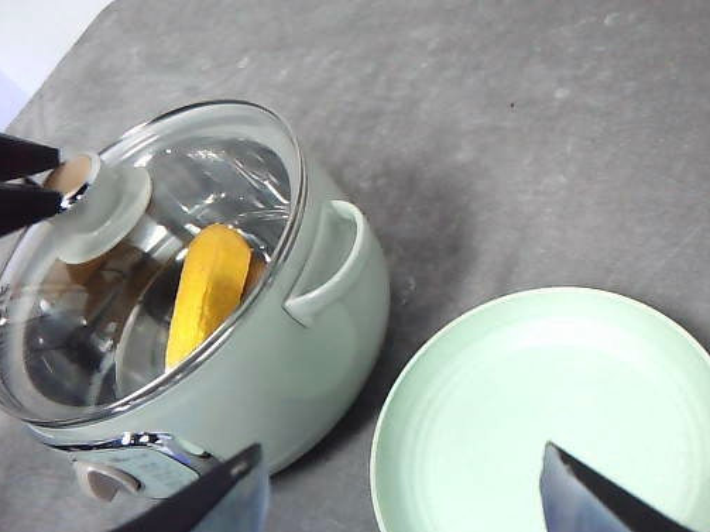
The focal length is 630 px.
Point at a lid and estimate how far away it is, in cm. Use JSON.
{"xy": [81, 304], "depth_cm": 47.1}
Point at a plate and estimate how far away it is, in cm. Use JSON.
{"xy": [578, 367], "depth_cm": 38.3}
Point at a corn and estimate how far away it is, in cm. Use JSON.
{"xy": [216, 264], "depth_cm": 44.4}
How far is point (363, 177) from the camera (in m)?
0.56
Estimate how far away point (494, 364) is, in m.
0.41
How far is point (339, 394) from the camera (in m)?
0.40
